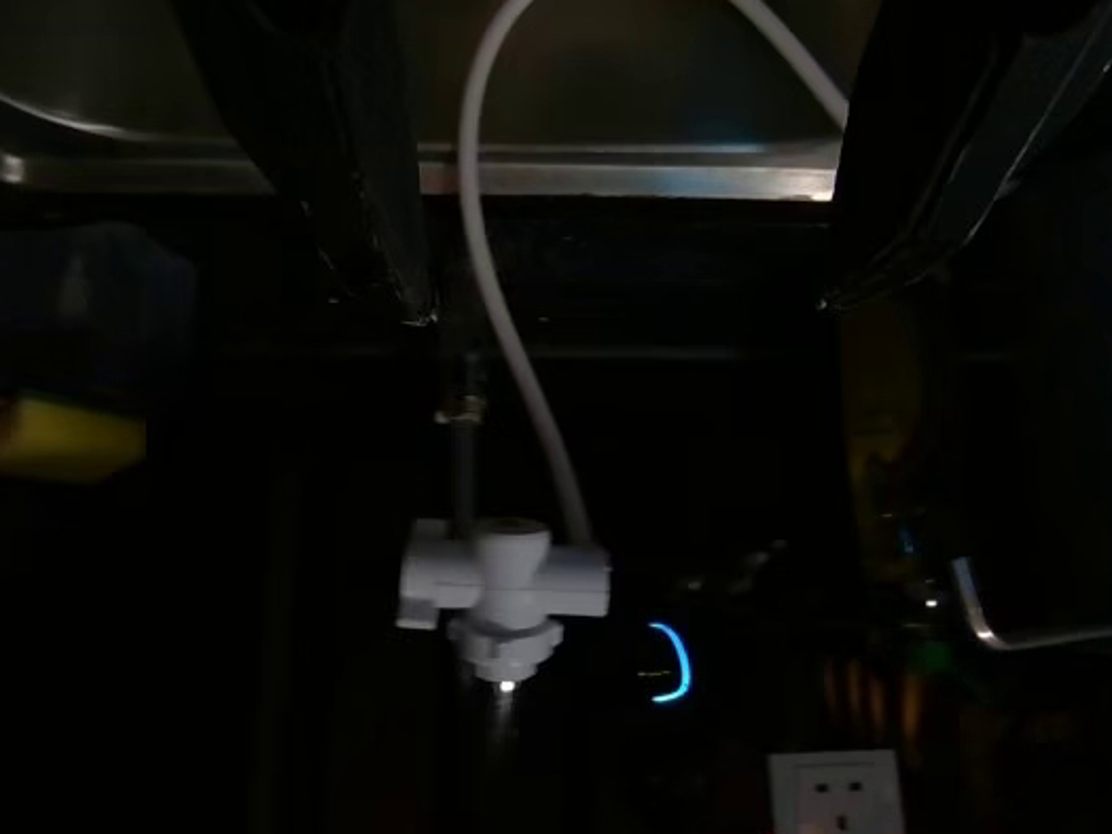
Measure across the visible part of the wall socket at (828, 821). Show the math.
Real size ≈ 8.0 cm
Endpoints: (776, 824), (901, 818)
Apparent size = √((901 − 776)² + (824 − 818)²) = 125 px
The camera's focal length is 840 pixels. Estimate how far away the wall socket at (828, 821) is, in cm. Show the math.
Distance from the camera = focal length × real size ÷ apparent size = 840 × 8.0 ÷ 125 = 53.8 cm
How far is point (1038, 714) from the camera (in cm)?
54.1
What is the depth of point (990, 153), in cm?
7.4
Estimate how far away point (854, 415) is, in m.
0.517
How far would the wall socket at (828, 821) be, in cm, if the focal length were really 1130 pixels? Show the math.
Distance from the camera = focal length × real size ÷ apparent size = 1130 × 8.0 ÷ 125 = 72.3 cm
